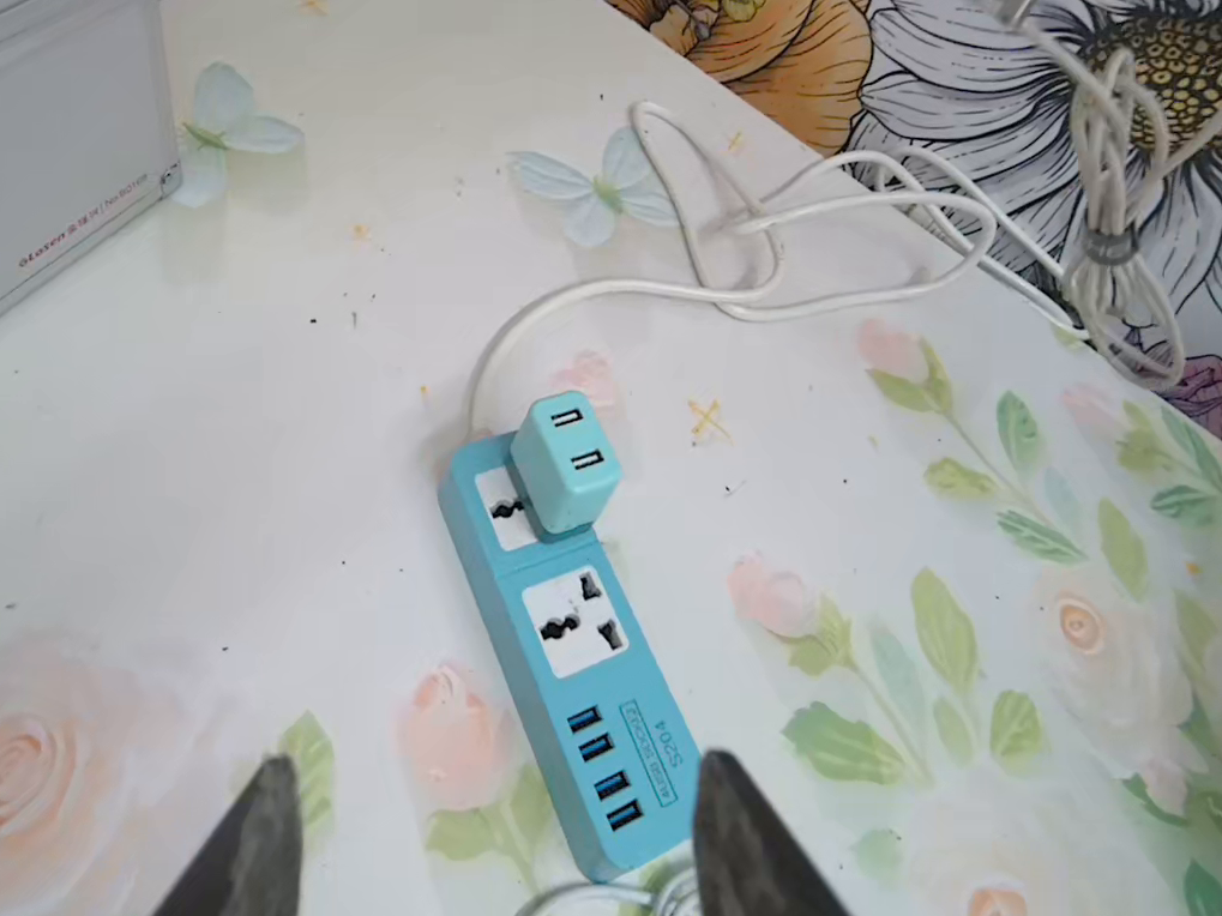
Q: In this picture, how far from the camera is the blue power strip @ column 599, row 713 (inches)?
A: 11.9 inches.
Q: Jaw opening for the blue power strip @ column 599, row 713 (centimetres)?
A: 5.6 centimetres.
